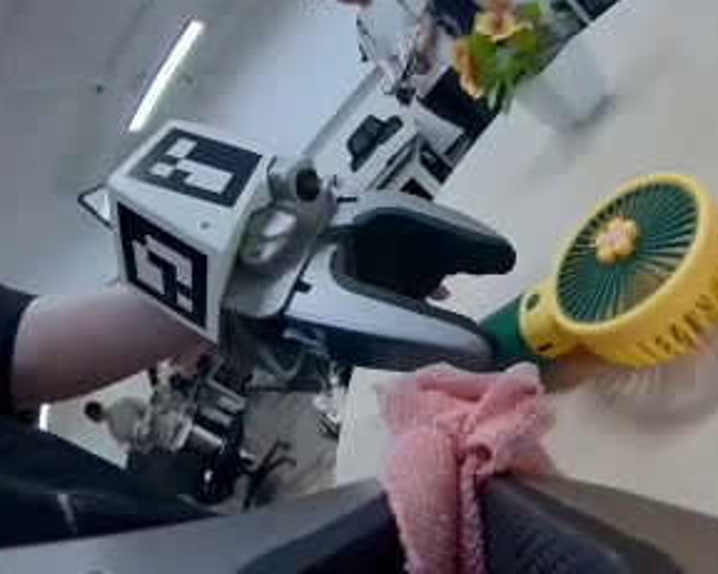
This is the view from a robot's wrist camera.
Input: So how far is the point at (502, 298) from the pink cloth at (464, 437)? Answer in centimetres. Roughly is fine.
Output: Approx. 18 cm.
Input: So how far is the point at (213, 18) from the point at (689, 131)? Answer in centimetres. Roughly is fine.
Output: Approx. 523 cm.
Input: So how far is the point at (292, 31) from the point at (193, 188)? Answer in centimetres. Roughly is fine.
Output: Approx. 505 cm.
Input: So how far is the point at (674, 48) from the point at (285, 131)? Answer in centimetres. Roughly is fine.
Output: Approx. 495 cm.
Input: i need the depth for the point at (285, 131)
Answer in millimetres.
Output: Approx. 4705 mm.
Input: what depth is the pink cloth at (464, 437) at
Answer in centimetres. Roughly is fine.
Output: Approx. 10 cm.
